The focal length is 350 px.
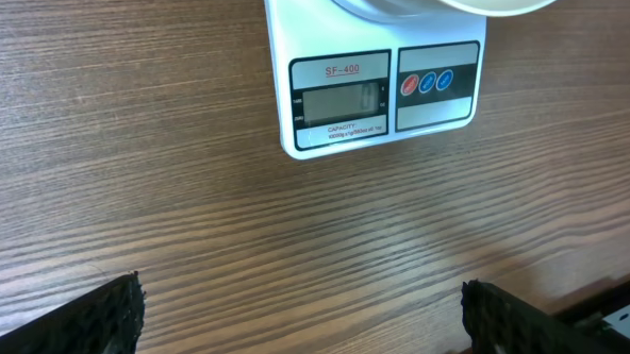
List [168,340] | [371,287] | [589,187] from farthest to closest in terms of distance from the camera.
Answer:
[589,187]
[371,287]
[168,340]

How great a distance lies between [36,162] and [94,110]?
0.040 meters

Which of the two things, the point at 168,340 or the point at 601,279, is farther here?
the point at 601,279

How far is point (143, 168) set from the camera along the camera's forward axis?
199mm

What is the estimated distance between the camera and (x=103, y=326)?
7.8 cm

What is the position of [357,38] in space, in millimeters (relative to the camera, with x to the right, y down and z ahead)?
(25, -81, 203)

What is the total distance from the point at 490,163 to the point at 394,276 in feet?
0.422

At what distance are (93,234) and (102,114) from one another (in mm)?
70

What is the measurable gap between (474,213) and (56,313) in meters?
0.308

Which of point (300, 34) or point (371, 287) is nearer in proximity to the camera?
point (300, 34)

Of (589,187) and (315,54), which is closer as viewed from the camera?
(315,54)

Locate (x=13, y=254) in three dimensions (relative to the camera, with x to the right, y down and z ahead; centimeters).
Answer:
(-16.6, 4.3, 18.6)

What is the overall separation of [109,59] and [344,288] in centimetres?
22.3

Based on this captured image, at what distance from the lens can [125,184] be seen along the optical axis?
0.198 m

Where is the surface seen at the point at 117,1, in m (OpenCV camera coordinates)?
(-0.102, -0.091, 0.175)

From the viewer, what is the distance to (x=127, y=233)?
0.205 meters

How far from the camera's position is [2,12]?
0.160 m

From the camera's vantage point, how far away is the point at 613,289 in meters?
0.432

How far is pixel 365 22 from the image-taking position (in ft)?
0.660

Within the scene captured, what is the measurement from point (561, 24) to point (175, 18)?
1.003 feet

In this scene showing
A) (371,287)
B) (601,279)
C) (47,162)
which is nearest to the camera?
(47,162)

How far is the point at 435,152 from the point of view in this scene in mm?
275

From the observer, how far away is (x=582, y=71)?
0.313m
